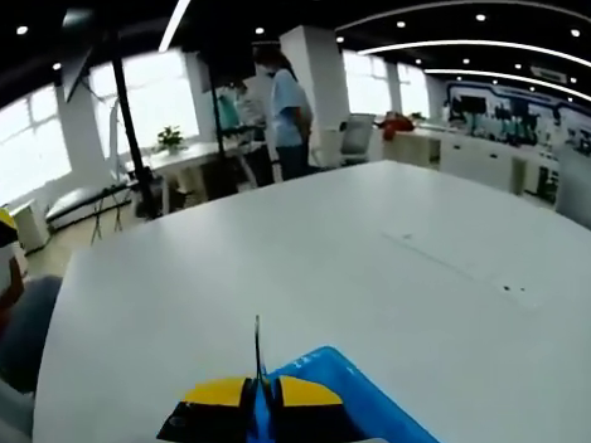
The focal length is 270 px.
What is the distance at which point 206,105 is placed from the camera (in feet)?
13.244

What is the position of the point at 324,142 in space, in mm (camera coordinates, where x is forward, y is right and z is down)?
(3330, 389, -1015)

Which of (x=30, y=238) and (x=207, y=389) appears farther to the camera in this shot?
(x=30, y=238)

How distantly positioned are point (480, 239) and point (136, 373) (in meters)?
0.562

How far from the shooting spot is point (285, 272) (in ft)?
1.207

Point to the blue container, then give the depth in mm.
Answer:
(382, 428), 130 mm

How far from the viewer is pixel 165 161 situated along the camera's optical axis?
6.510ft

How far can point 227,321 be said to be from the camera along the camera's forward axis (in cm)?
27.9

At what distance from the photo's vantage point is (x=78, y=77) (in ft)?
1.700

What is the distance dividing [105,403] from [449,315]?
0.379 metres

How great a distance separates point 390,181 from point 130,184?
76.8 cm

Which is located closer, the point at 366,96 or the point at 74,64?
the point at 74,64

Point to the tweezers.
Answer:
(257,347)

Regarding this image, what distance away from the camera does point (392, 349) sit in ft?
0.748

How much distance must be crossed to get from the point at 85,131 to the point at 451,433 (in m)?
4.745

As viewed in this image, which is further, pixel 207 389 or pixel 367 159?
pixel 367 159

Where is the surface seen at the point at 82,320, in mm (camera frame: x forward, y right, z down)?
(269, -299, 136)

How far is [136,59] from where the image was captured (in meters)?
3.140

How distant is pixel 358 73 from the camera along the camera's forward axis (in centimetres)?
479.1
